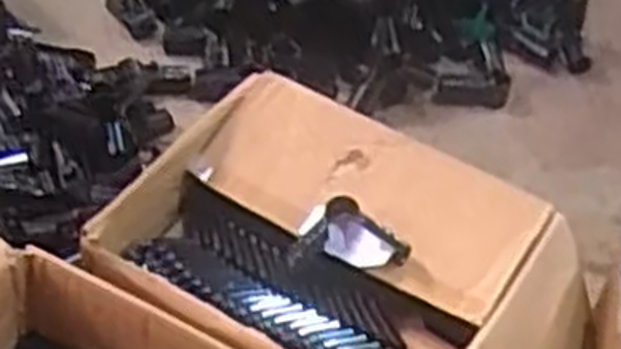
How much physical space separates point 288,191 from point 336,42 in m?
0.300

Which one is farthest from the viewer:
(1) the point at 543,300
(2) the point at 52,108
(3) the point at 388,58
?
(3) the point at 388,58

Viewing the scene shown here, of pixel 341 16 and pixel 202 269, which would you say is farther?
pixel 341 16

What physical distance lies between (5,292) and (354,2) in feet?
1.828

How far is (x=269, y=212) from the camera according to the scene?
3.426 feet

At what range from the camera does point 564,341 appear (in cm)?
101.8

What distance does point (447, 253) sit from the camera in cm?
104.4

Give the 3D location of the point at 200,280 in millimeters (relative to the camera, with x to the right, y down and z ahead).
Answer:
(-96, 93, 993)

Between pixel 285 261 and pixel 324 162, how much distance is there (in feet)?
0.350

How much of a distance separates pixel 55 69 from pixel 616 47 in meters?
0.718

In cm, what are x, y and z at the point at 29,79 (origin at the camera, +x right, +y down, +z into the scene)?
(-29.2, -10.0, 117.5)

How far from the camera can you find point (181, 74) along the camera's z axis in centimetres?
128.5

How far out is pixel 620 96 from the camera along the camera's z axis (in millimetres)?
1373

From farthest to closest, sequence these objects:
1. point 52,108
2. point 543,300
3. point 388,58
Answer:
point 388,58
point 52,108
point 543,300

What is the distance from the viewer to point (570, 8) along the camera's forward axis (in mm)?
1393

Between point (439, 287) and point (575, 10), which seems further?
point (575, 10)

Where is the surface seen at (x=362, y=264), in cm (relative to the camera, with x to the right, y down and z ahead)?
(4.6, 8.0, 101.4)

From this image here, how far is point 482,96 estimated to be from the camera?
1.331m

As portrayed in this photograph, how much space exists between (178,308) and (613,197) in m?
0.549

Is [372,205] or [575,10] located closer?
[372,205]

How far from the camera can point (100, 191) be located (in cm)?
110.1

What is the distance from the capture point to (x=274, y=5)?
130.7cm

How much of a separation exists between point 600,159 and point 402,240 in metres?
0.340
